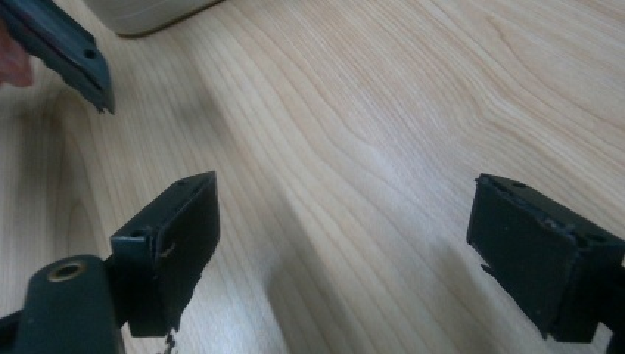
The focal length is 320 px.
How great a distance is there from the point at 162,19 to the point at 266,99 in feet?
0.339

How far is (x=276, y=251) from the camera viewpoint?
4.83 inches

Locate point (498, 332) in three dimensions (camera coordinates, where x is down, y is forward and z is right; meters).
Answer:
(0.048, 0.098, 0.058)

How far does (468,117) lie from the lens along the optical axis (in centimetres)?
13.9

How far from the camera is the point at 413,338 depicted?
0.332 feet

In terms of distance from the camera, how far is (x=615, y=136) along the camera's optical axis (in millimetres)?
124

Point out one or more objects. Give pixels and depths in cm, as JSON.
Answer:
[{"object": "tray", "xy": [149, 16], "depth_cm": 19.9}]

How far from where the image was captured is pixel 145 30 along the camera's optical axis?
20.5 centimetres

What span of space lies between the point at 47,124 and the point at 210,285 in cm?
14.5

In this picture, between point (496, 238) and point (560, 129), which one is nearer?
point (496, 238)

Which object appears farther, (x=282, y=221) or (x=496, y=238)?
(x=282, y=221)

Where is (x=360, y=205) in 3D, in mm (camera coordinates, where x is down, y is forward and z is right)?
(11, 126, 19)

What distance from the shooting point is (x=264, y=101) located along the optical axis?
0.534ft

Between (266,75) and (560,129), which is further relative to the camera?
(266,75)

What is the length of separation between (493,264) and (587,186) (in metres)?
0.066

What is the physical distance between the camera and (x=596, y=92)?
135 mm

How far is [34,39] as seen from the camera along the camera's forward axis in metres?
0.110

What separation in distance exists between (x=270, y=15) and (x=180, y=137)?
9.8 cm
